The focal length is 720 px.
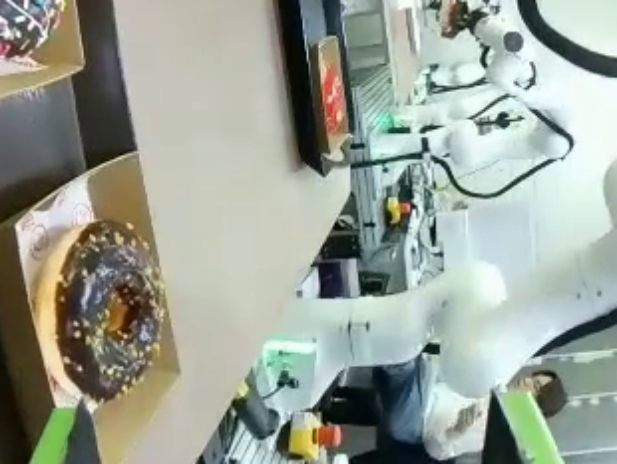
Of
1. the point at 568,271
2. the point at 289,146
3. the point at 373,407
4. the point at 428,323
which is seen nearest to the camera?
the point at 289,146

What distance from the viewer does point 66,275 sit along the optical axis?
1.077ft

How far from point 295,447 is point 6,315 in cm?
101.5

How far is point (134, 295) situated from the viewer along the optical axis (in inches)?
14.81

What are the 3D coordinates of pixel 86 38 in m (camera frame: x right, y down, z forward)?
(-0.124, -0.107, 0.381)

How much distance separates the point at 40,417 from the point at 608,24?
468.3 cm

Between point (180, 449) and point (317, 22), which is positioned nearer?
point (180, 449)

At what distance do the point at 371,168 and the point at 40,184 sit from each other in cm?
231.8

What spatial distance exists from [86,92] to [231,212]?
0.870 ft

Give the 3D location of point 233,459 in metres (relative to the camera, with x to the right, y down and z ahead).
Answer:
(-0.102, 0.318, 0.974)

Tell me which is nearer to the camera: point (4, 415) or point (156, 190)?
point (4, 415)

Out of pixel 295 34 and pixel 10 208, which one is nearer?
pixel 10 208

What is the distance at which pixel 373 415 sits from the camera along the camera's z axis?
362.2cm

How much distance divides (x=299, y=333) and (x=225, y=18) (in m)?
0.611

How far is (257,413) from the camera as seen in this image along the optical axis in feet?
3.311

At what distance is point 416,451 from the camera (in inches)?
131.83

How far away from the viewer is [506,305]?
1.051 metres

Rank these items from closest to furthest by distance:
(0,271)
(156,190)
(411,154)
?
(0,271) < (156,190) < (411,154)

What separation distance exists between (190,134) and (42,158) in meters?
0.210

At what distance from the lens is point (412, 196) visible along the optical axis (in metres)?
3.017

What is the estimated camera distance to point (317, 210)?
3.098 feet

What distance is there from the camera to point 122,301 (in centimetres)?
37.1

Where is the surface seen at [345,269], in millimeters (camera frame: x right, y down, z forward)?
(159, 164, 3106)
